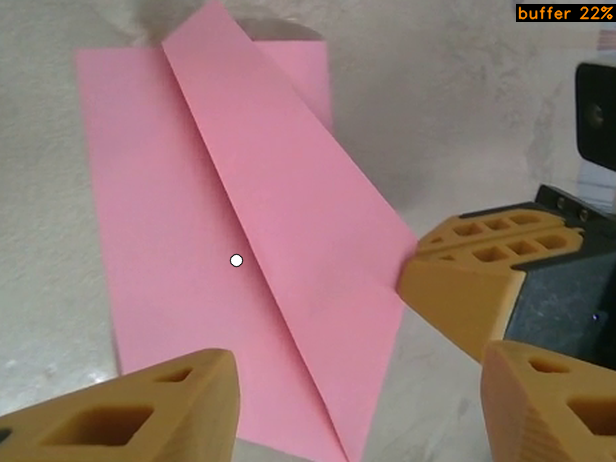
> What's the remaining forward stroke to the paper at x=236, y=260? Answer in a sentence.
In the pointing direction, the distance still to close between the jaws and the paper at x=236, y=260 is 0.079m.
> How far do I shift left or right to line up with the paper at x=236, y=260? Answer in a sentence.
Measured sideways from the fingers, the position of the paper at x=236, y=260 is 0.041m to the left.
